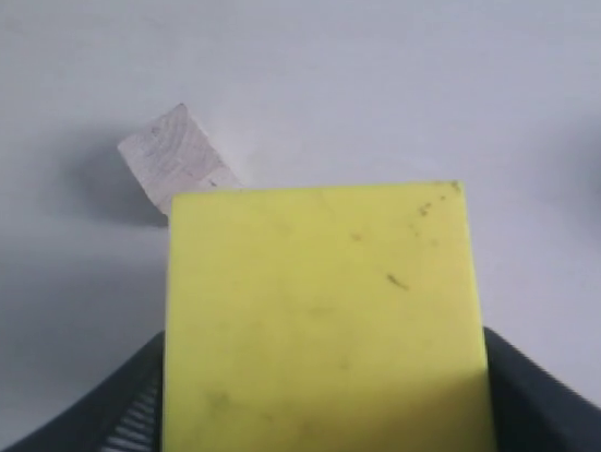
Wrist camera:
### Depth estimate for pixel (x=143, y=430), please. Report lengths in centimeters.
8.9 centimeters

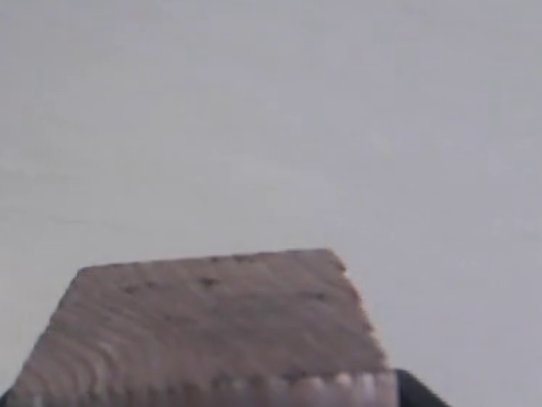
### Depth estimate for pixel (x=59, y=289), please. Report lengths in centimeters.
32.6 centimeters

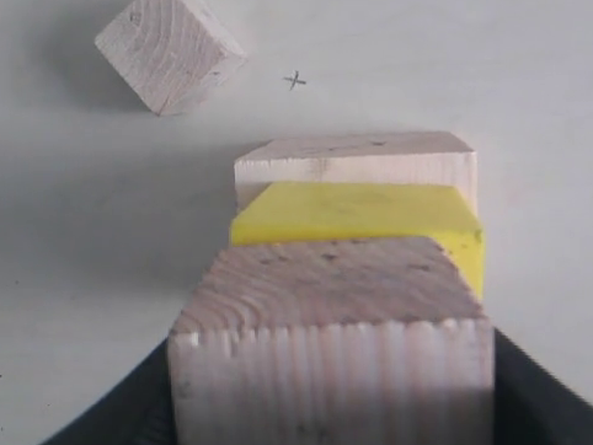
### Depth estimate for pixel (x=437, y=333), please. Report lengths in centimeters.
8.6 centimeters

